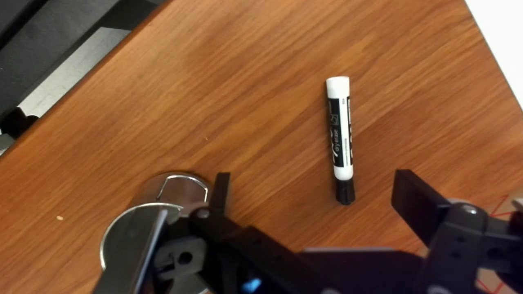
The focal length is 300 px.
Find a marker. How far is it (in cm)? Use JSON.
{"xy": [338, 88], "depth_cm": 25.4}
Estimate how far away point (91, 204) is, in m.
0.296
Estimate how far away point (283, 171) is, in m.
0.292
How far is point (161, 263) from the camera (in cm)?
10.8
